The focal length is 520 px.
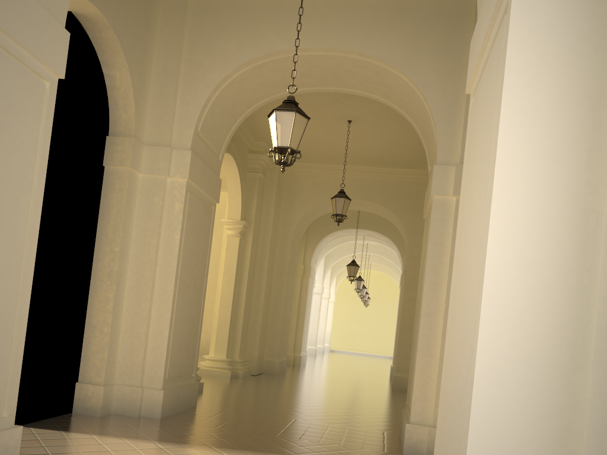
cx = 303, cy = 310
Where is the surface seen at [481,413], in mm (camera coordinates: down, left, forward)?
(528, -909, 2659)

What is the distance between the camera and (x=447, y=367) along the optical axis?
3.78 m

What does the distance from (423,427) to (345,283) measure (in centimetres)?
3583

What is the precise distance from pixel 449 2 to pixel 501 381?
21.9 ft

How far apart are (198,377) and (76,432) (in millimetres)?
4638

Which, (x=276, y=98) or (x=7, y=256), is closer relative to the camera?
(x=7, y=256)

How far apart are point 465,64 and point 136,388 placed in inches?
258

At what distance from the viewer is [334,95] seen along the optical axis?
11.2 m

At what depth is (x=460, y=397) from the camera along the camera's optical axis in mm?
3024

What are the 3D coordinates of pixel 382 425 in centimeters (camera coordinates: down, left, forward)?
(203, -139, 916)

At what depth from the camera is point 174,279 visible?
7.69 metres

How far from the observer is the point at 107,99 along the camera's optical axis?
24.3ft

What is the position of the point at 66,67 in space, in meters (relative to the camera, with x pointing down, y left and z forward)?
(-3.02, 2.95, 6.46)

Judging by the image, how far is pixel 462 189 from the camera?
4012 mm

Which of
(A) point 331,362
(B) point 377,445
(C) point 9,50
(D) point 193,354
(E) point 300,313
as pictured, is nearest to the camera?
(C) point 9,50

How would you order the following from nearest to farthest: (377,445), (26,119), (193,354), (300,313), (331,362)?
(26,119) → (377,445) → (193,354) → (300,313) → (331,362)

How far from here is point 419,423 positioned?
7.06 meters

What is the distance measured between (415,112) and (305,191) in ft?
27.0

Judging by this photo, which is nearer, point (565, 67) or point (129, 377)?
point (565, 67)

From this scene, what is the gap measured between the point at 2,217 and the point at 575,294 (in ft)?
13.7

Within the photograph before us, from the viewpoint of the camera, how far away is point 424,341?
7.11m

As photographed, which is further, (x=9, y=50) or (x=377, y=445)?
(x=377, y=445)

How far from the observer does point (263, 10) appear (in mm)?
7686
